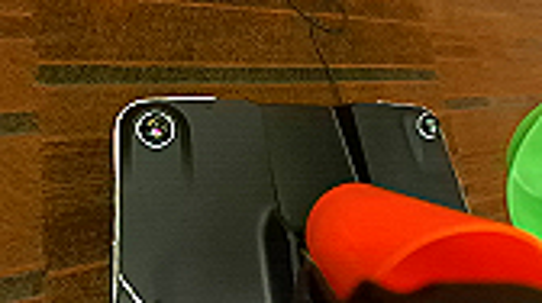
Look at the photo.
- less depth (the spot at (198,30) vs the orange round plastic bowl at (404,243)): the orange round plastic bowl at (404,243)
- lens-to-spot at (204,178) distance: 44.1 cm
- lens-to-spot at (104,46) distance: 72.3 cm
- the spot at (366,275) range from camera: 15.6 cm
- depth at the spot at (1,62): 51.8 cm
